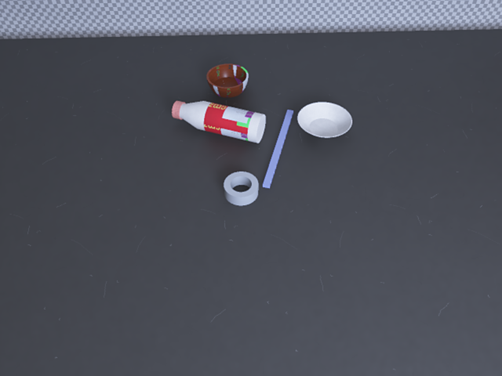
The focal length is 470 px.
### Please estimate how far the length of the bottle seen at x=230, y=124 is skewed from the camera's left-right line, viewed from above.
approx. 19°

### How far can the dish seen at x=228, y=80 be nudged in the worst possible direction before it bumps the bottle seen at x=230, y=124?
approx. 0.054 m

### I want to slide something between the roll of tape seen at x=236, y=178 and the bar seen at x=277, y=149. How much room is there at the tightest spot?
approx. 0.009 m

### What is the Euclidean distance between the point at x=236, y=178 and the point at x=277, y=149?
approx. 0.100 m

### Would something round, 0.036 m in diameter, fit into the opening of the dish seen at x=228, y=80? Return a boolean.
true

